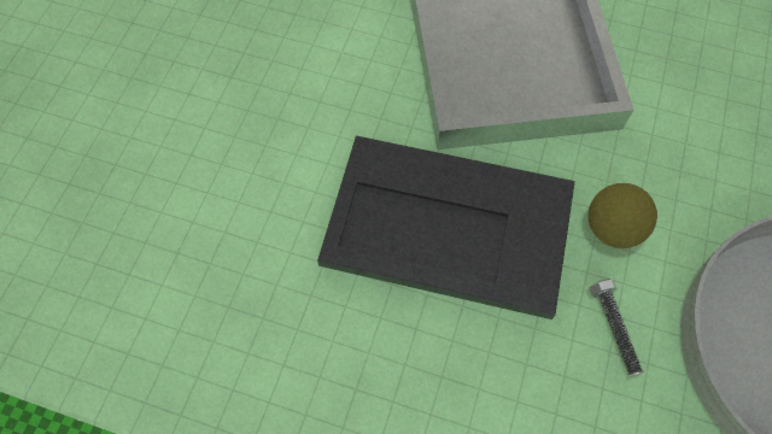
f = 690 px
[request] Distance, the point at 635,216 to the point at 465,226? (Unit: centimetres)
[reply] 9
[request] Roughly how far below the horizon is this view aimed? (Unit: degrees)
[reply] 65
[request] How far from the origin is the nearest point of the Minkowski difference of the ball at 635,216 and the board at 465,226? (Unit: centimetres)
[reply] 1
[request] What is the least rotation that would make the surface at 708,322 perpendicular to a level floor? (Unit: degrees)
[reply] 90
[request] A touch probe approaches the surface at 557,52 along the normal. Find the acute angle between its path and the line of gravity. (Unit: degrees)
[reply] 0
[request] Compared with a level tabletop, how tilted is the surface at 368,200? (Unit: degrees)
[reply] 0
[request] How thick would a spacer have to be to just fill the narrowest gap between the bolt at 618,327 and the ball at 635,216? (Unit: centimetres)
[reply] 2
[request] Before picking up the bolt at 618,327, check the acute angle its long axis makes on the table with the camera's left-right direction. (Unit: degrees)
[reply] 77
